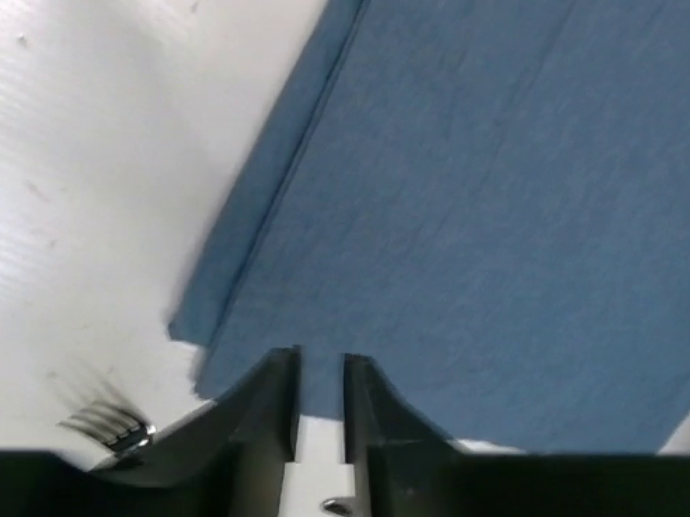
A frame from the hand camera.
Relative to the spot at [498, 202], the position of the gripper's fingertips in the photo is lower.
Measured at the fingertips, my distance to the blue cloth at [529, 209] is 8.9 inches.
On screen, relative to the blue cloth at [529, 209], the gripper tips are lower.
